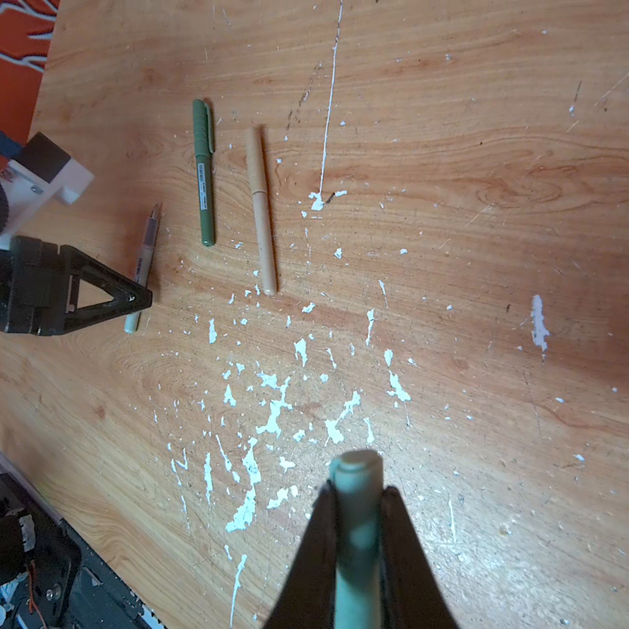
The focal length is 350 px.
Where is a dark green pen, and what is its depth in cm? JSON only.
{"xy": [201, 108], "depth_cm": 33.7}
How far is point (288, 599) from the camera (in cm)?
6.1
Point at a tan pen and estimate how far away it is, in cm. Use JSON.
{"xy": [253, 140], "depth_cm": 29.8}
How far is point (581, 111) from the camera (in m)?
0.20
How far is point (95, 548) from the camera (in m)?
0.35
